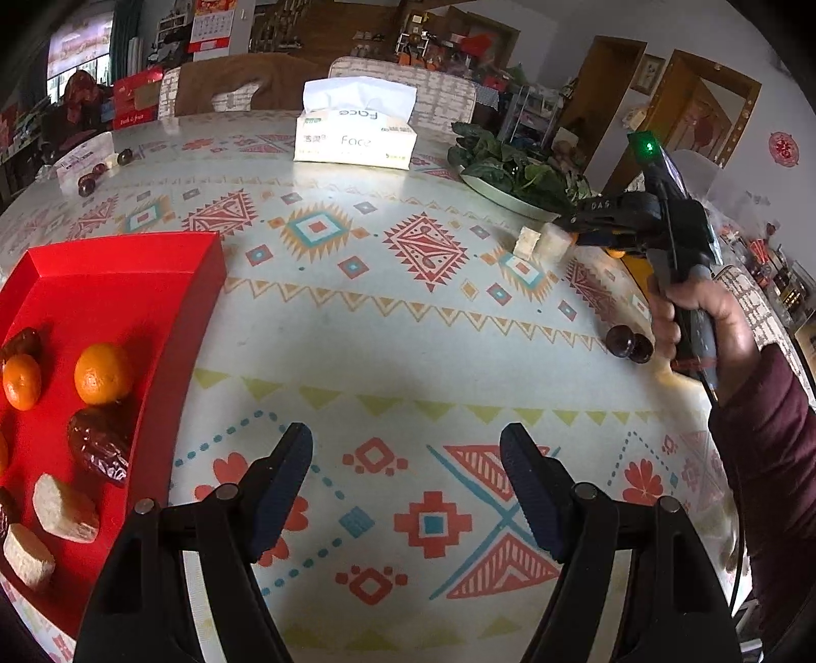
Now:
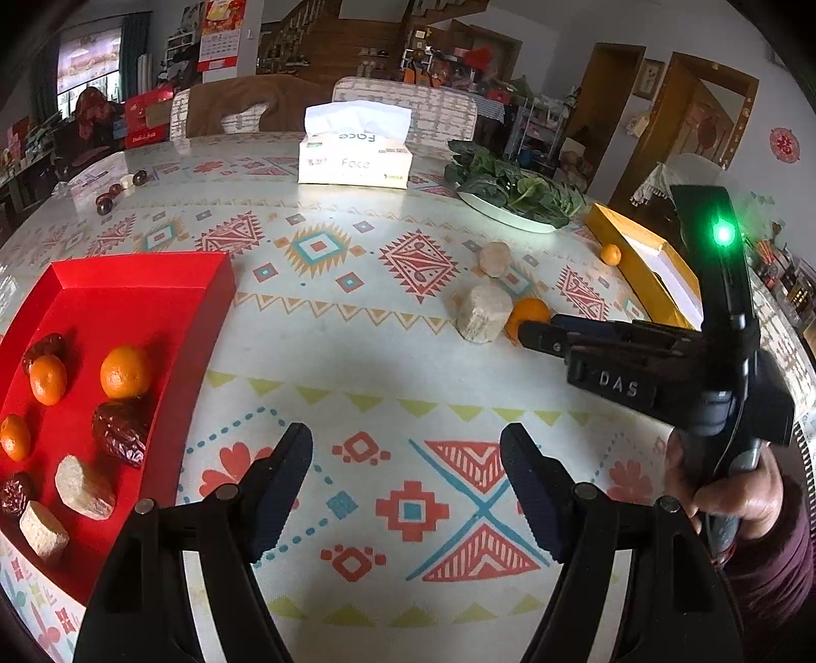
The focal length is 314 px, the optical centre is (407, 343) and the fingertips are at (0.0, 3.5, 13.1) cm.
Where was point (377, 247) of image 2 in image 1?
[381, 229]
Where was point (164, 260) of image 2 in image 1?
[148, 242]
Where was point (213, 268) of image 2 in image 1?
[201, 249]
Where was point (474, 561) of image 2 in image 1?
[498, 573]
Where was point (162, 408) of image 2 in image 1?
[146, 413]
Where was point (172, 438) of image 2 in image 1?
[158, 448]
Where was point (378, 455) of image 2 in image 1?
[394, 464]
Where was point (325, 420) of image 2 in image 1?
[334, 426]
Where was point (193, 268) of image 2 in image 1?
[179, 250]
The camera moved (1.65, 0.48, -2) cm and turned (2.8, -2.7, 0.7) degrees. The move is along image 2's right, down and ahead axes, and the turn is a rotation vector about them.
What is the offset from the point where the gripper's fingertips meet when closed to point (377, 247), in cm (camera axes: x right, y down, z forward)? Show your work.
Same point in image 1: (381, 229)
Lens distortion: small
With the camera's turn undone = (381, 229) rotated by (-2.8, 2.7, -0.7) degrees = (395, 247)
Parallax in x = 395 - 377 = 18 px
Pixels from centre = 395 - 407 = -12 px
Depth = (focal length × move right - pixels from centre × move ahead) / parallax = (314 × 1.65 - (-12) × (-2)) / 18 = (518.1 - 24) / 18 = 494.1 / 18 = 27.5 cm
Right of the camera ≈ -2.7 cm
Down from the camera ≈ -8.8 cm
From the fingertips = (right, down, depth) - fingertips = (-2.7, -8.8, 27.5) - (0.0, 3.5, 13.1) = (-2.7, -12.3, 14.4) cm
Between the fingers? no
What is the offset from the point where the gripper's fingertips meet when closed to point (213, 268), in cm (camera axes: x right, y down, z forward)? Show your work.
Same point in image 1: (201, 249)
Lens distortion: too large to triangulate
Estimated depth ≈ 19.0 cm
Right of the camera ≈ -13.9 cm
Down from the camera ≈ -5.5 cm
From the fingertips = (right, down, depth) - fingertips = (-13.9, -5.5, 19.0) - (0.0, 3.5, 13.1) = (-13.9, -9.0, 5.9) cm
Between the fingers? no
